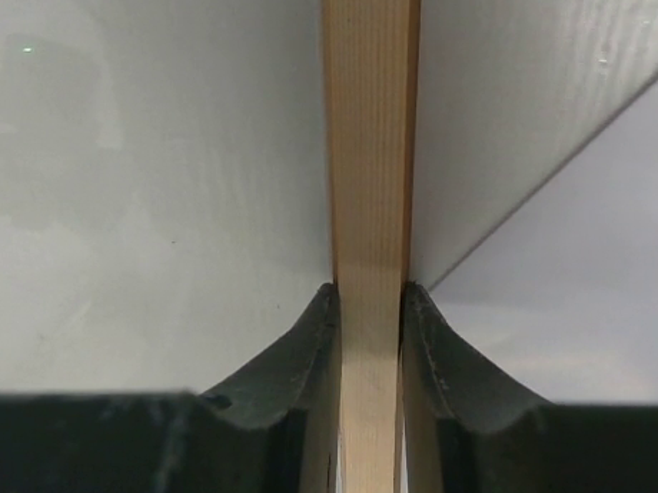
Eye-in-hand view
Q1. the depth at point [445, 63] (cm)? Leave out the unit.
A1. 11.9

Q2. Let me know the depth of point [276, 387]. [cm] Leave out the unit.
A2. 8.2

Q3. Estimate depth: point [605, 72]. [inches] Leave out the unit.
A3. 4.4

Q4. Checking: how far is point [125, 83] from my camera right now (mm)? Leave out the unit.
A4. 142

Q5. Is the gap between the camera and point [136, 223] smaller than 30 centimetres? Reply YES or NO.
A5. YES

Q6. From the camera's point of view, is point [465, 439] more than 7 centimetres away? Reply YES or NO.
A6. NO

